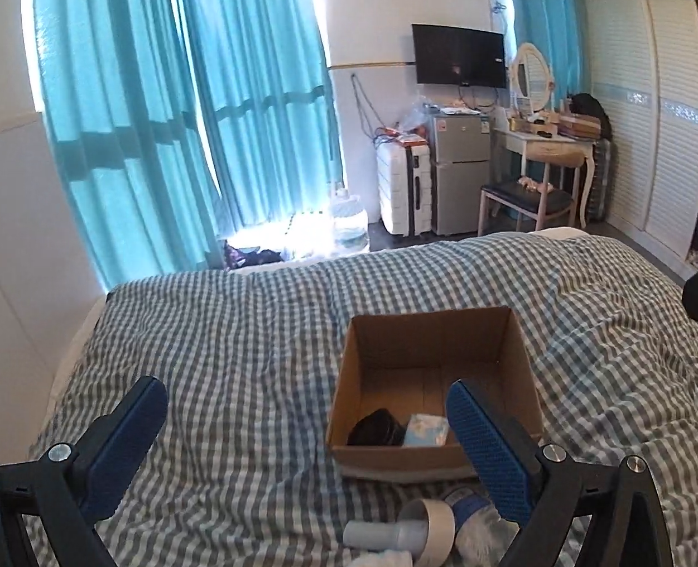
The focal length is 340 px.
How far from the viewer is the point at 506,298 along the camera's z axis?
20.93 inches

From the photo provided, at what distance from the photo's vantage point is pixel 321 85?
2104mm

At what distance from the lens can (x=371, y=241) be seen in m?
2.314

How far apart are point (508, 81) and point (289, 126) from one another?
1.686 m

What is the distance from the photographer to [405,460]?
0.302m

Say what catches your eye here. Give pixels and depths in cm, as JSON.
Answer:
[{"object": "open brown cardboard box", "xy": [431, 347], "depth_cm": 46.6}, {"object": "pale blue plastic tube", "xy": [378, 534], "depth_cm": 28.8}, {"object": "checked bed", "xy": [219, 324], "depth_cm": 59.6}]

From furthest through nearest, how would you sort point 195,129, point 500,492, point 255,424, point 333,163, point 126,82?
1. point 333,163
2. point 195,129
3. point 126,82
4. point 255,424
5. point 500,492

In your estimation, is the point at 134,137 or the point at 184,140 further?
the point at 184,140

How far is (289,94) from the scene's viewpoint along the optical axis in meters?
2.102

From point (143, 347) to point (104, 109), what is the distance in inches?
37.93

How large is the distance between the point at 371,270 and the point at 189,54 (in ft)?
6.941

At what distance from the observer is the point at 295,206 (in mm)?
2516

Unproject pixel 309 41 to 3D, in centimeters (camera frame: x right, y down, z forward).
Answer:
(-21.3, -165.0, 191.3)

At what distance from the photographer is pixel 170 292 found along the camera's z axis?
0.680 meters

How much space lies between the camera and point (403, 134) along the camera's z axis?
201.2cm

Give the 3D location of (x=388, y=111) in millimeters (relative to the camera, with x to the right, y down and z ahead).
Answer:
(300, -1178, 2152)

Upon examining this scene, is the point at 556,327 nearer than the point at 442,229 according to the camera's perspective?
Yes

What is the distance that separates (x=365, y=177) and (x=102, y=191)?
1.802 meters
